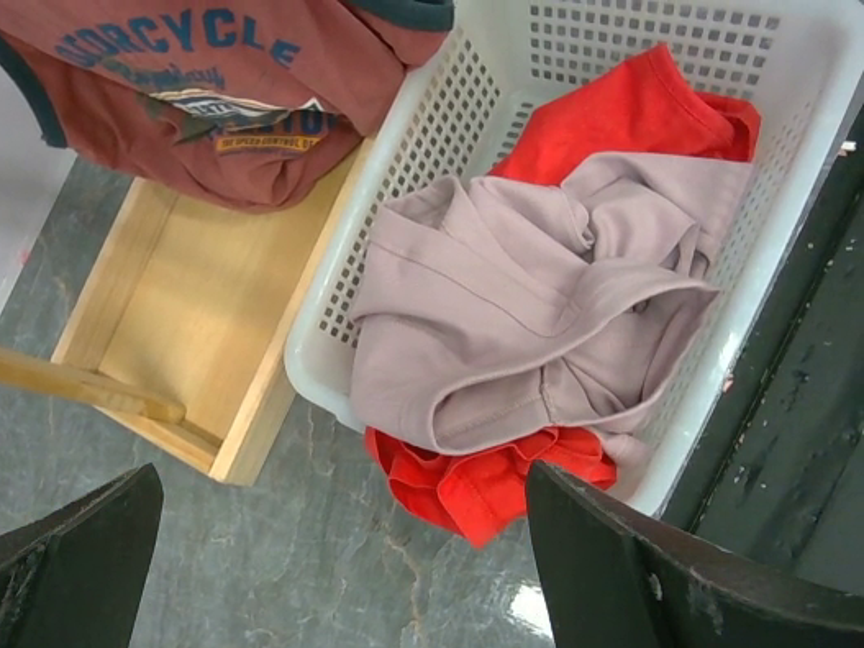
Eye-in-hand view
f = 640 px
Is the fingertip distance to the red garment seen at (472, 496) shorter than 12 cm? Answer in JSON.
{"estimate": false}
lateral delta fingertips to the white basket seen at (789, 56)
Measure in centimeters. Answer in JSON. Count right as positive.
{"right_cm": 27.7}
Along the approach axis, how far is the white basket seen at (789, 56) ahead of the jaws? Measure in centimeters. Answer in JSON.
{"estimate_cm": 33.4}
